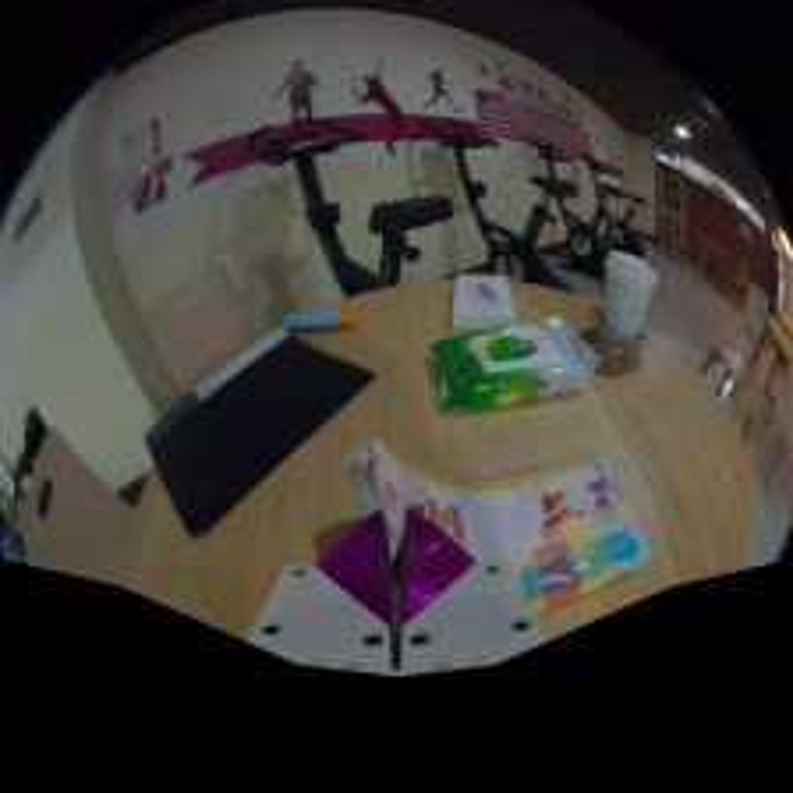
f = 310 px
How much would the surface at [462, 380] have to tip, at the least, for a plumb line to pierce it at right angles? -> 25 deg.
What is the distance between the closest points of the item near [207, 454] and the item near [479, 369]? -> 3.2 inches.
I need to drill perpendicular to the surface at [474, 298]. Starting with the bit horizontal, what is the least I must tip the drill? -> 88 deg.
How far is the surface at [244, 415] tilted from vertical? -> 87 deg.
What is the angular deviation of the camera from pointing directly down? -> 48 deg.
